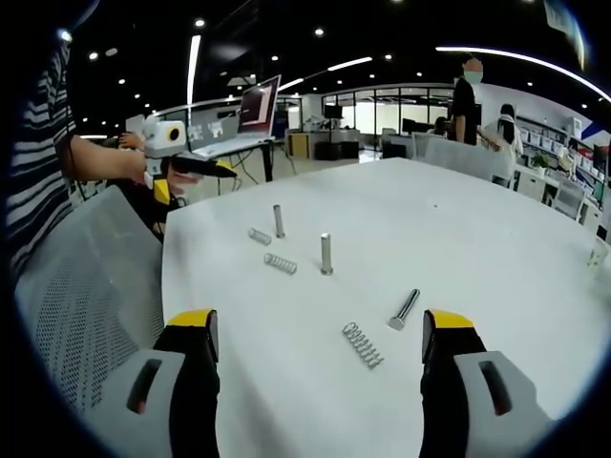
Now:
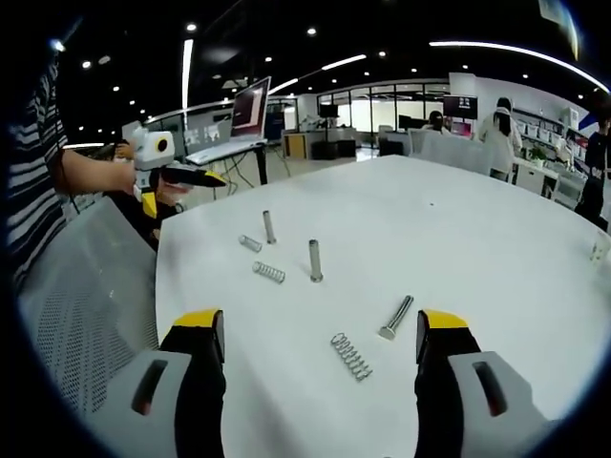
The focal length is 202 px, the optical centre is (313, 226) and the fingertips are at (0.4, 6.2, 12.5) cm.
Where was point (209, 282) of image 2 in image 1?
[218, 273]
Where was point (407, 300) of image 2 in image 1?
[414, 292]
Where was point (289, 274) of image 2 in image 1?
[300, 266]
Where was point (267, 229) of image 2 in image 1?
[277, 223]
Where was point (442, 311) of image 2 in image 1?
[448, 311]
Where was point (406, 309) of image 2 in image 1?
[414, 301]
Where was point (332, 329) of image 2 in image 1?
[344, 319]
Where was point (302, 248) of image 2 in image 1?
[312, 243]
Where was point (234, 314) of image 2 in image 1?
[242, 305]
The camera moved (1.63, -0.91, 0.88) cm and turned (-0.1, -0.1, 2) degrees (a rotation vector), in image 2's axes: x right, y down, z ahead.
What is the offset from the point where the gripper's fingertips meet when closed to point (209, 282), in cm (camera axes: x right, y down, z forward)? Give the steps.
Match in image 1: (218, 273)
Lens distortion: too large to triangulate
Depth by eye ≈ 26.4 cm
Right of the camera ≈ -15.5 cm
Down from the camera ≈ 8.4 cm
From the fingertips = (right, down, depth) − fingertips = (-15.5, 8.4, 26.4) − (0.4, 6.2, 12.5) = (-15.9, 2.2, 13.9) cm
Between the fingers? no
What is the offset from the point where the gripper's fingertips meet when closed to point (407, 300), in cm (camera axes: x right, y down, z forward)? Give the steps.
Match in image 1: (414, 292)
Lens distortion: large, but it mostly cancels out here
Corrected for the turn = (414, 292) rotated by (0.1, 0.1, -2) degrees = (417, 288)
Parallax in y = 288 − 300 = -12 px
Pixels from centre = 288 − 226 = 62 px
Depth = (focal length × move down − pixels from centre × move ahead) ÷ parallax = (202 × (-0.91) − 62 × 0.88) ÷ (-12) = (-183.82 − 54.56) ÷ (-12) = -238.38 ÷ (-12) = 19.9 cm
Right of the camera ≈ 10.5 cm
Down from the camera ≈ 8.3 cm
From the fingertips = (right, down, depth) − fingertips = (10.5, 8.3, 19.9) − (0.4, 6.2, 12.5) = (10.1, 2.1, 7.4) cm
Between the fingers? no
